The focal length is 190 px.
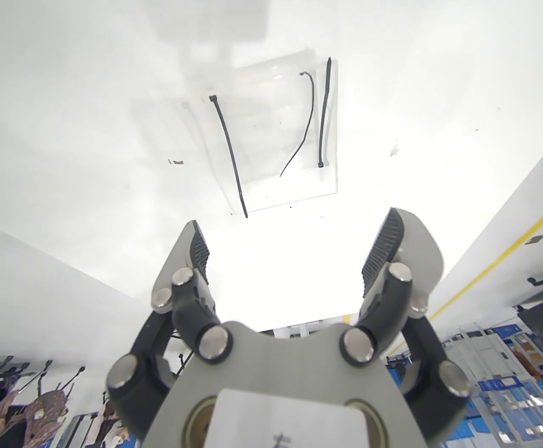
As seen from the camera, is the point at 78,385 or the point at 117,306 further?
the point at 78,385

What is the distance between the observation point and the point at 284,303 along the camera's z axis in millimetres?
407

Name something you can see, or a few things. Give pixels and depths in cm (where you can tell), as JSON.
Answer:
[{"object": "thin curved tie", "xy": [306, 132]}, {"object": "clear plate", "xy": [272, 105]}, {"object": "like label", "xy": [280, 418], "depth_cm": 4.4}]

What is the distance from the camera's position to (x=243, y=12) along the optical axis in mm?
112

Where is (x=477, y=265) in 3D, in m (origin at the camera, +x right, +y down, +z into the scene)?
(1.903, 0.560, 1.895)

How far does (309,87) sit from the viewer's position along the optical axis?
142 millimetres

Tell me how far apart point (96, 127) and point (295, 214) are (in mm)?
190

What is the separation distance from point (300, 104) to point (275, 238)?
166mm

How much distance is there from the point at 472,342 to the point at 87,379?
632.5cm

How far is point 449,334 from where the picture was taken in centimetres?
359.3

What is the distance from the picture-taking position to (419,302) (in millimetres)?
68

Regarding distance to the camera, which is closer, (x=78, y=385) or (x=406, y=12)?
(x=406, y=12)

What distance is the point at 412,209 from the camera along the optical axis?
249 millimetres

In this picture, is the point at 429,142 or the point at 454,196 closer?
the point at 429,142

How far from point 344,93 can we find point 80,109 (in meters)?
0.192

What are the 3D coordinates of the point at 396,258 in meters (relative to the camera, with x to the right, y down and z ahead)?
(0.044, 0.020, 0.077)

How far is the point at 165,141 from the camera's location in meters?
0.155

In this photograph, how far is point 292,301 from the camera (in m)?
0.406
